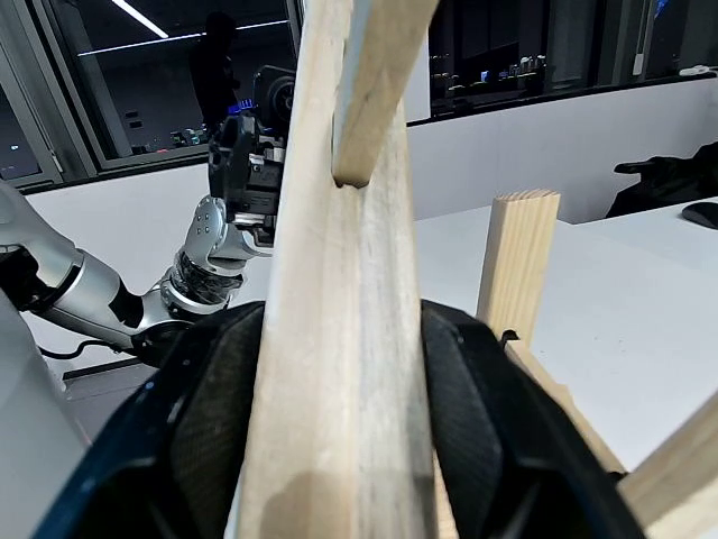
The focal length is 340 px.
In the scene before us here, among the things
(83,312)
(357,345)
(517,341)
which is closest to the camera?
(357,345)

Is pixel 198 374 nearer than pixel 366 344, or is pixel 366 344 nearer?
pixel 198 374

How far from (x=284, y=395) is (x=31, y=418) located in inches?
12.26

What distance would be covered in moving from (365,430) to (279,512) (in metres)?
0.022

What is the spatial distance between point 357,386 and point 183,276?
1.034 feet

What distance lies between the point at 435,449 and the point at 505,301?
16.0cm

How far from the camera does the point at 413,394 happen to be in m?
0.080

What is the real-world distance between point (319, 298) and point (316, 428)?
31 mm

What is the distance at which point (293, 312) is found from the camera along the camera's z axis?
0.281 ft

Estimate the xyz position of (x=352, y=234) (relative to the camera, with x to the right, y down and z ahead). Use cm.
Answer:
(0.0, -1.5, 9.5)

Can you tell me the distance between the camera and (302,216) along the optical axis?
3.78 inches

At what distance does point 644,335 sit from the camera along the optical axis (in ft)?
1.361

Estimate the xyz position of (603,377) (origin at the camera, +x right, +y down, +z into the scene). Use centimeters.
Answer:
(27.1, 9.6, 37.1)

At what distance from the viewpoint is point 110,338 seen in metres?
0.348

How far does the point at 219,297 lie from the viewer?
0.357 metres

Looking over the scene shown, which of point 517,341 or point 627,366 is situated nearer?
point 517,341

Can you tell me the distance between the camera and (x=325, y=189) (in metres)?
0.099

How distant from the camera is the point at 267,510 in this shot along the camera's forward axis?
0.066m

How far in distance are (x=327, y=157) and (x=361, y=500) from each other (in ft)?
0.294

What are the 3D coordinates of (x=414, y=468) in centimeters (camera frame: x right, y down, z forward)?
(1.3, 3.9, 7.4)

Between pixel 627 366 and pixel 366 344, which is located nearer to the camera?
pixel 366 344

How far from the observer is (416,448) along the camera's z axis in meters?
0.075

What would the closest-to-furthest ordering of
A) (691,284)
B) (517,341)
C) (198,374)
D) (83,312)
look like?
(198,374) < (517,341) < (83,312) < (691,284)
